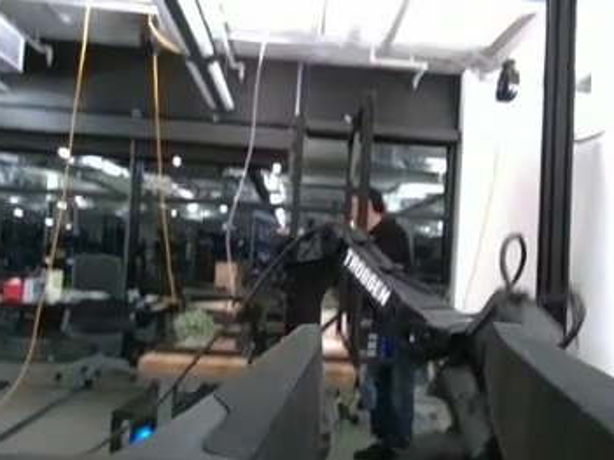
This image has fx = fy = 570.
Is it the surface at [541, 324] or the surface at [156, 144] that's closer to the camera?
surface at [541, 324]
Distance from the surface at [541, 324] to the surface at [156, 144] (feet)? Just the number.
16
